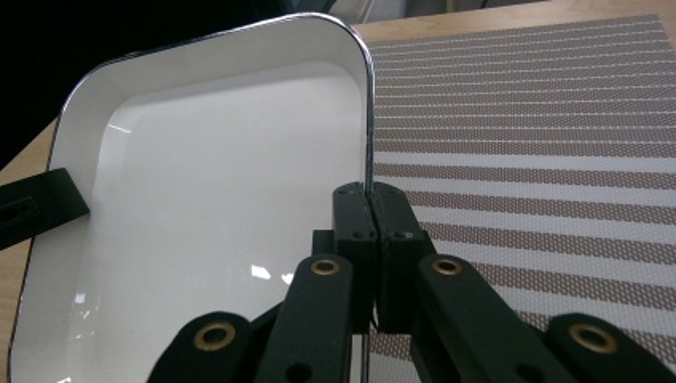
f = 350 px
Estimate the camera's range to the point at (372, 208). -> That's 9.1 cm.
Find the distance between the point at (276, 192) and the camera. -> The camera is 15.1 cm from the point at (276, 192).
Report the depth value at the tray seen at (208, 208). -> 16.2 cm from the camera.
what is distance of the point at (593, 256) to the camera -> About 17.3 cm.
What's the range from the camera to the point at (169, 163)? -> 17.5 cm or so.
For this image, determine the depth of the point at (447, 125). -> About 25.5 cm.
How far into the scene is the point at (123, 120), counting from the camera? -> 19.0 cm from the camera.
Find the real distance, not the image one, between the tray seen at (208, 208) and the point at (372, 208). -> That's roughly 10.0 cm.
